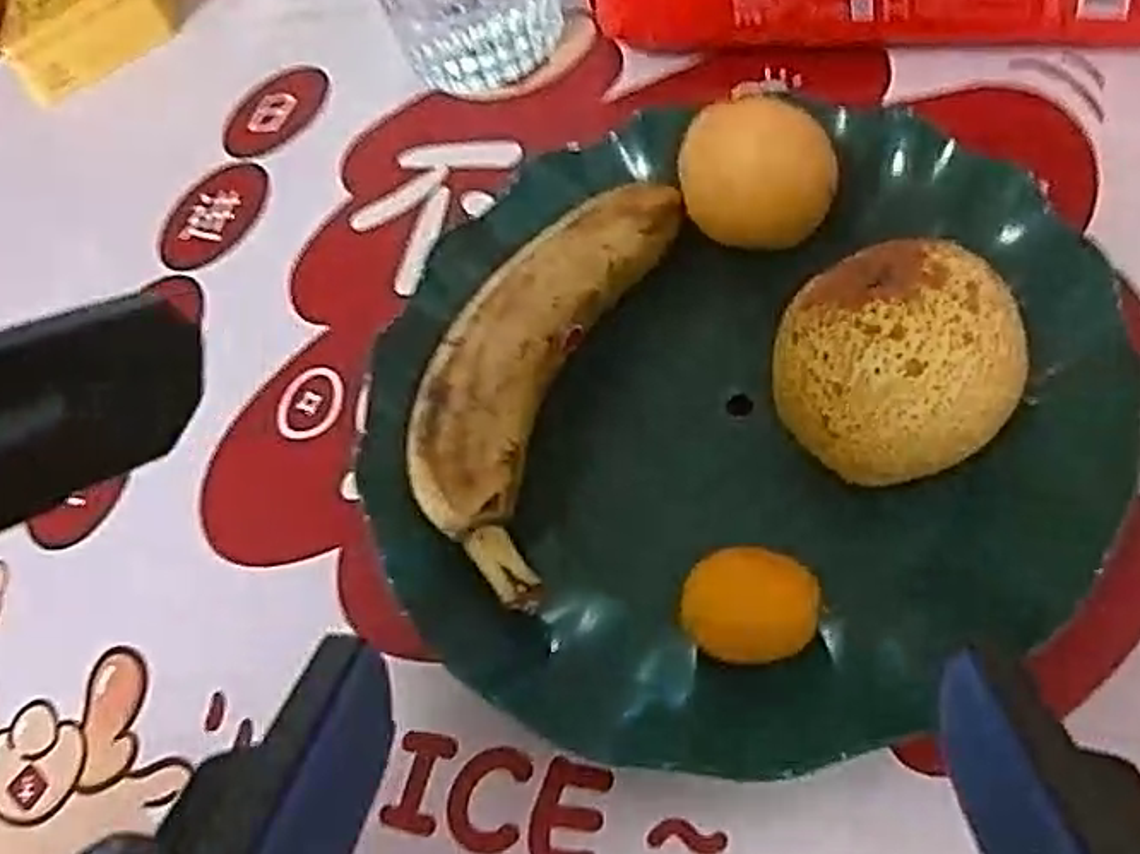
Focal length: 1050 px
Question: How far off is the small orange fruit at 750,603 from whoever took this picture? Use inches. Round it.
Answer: 10 in

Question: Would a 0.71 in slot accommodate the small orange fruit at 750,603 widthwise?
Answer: no

